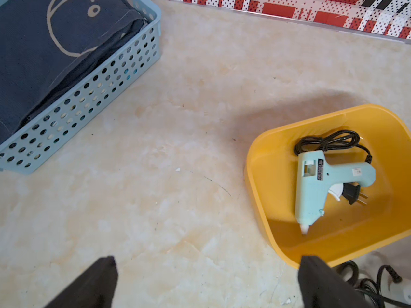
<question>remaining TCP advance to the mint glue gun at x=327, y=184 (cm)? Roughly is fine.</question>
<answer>Around 19 cm to go.</answer>
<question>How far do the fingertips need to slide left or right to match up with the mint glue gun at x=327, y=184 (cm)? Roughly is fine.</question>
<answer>I'd say 17 cm right.</answer>
